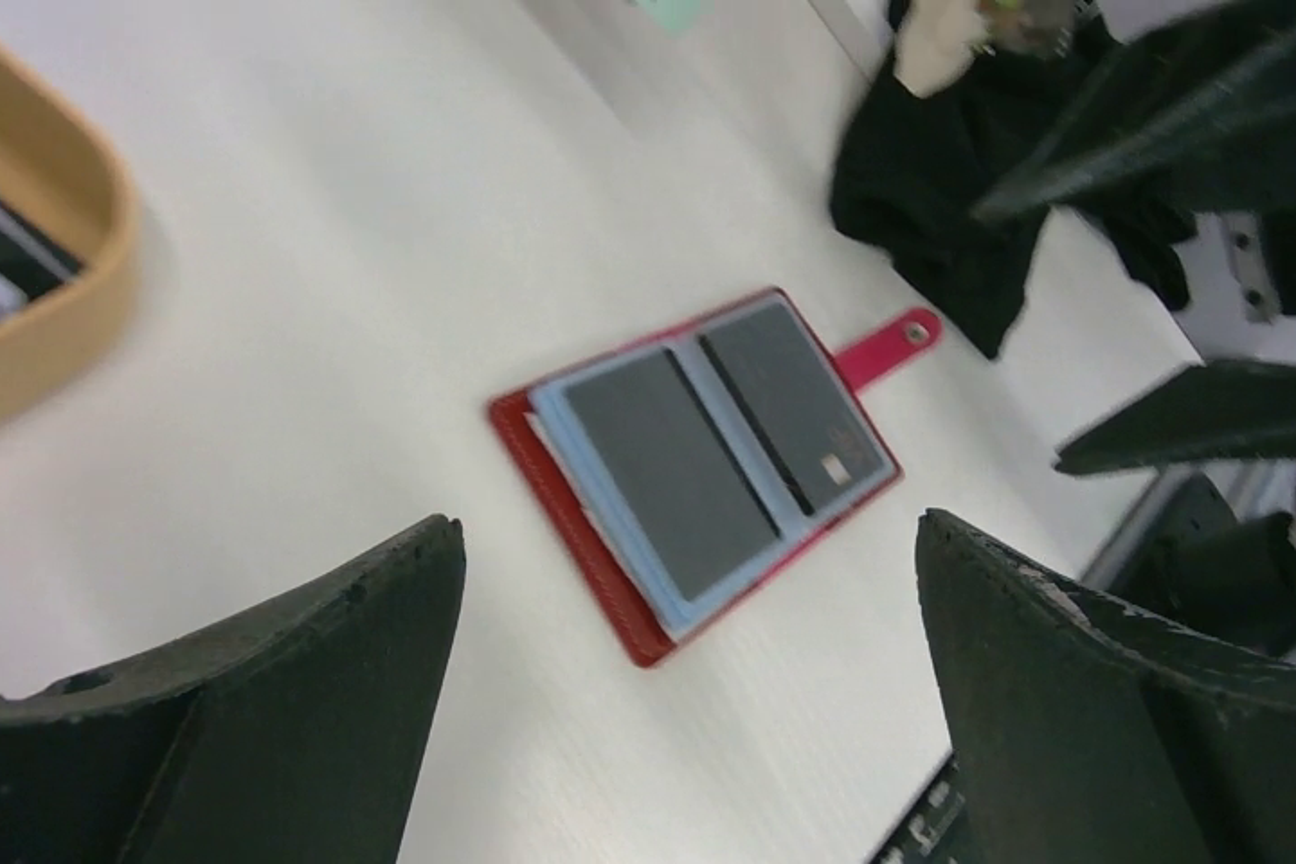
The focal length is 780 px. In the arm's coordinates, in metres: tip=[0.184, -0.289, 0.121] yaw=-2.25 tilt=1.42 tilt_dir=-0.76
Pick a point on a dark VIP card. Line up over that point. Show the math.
Dark VIP card: pixel (783, 386)
Going straight down, the gripper lands at: (513, 656)
Offset right in the picture: about 0.097 m
Offset up in the picture: about 0.120 m
Picture right, in the arm's axes = (cos(yaw), sin(yaw)) = (cos(-2.25), sin(-2.25)) = (-0.628, -0.778)
Picture up, in the arm's axes = (-sin(yaw), cos(yaw)) = (0.778, -0.628)
Move = offset right * picture right + offset up * picture up = 0.097 * (-0.628, -0.778) + 0.120 * (0.778, -0.628) = (0.032, -0.151) m
Goal = tip + move = (0.184, -0.289) + (0.032, -0.151) = (0.216, -0.440) m
Distance to move = sqrt(0.032^2 + (-0.151)^2) = 0.154 m
Lined up already (within 0.02 m)? 0.154 >= 0.02, so no
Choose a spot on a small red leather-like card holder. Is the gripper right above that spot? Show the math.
Small red leather-like card holder: pixel (906, 337)
Going straight down, the gripper lands at: (513, 656)
Offset right in the picture: about 0.176 m
Offset up in the picture: about 0.174 m
Picture right, in the arm's axes = (cos(yaw), sin(yaw)) = (cos(-2.25), sin(-2.25)) = (-0.628, -0.778)
Picture up, in the arm's axes = (-sin(yaw), cos(yaw)) = (0.778, -0.628)
Move = offset right * picture right + offset up * picture up = 0.176 * (-0.628, -0.778) + 0.174 * (0.778, -0.628) = (0.025, -0.246) m
Goal = tip + move = (0.184, -0.289) + (0.025, -0.246) = (0.209, -0.535) m
Distance to move = sqrt(0.025^2 + (-0.246)^2) = 0.247 m
Lined up (within 0.02 m)? 0.247 >= 0.02, so no
